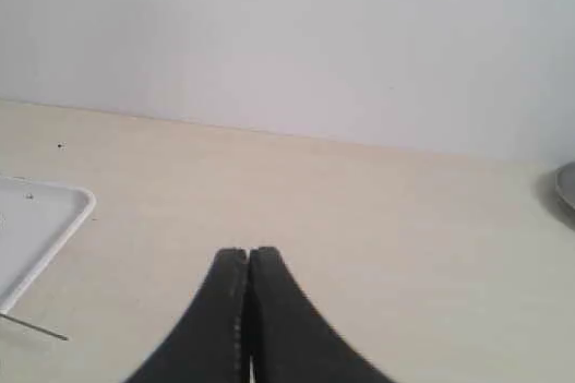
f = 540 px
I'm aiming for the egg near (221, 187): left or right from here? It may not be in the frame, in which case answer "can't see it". can't see it
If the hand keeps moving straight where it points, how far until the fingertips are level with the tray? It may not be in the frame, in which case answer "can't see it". approximately 319 millimetres
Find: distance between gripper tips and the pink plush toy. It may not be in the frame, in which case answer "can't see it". can't see it
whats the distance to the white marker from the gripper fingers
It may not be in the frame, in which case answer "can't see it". can't see it
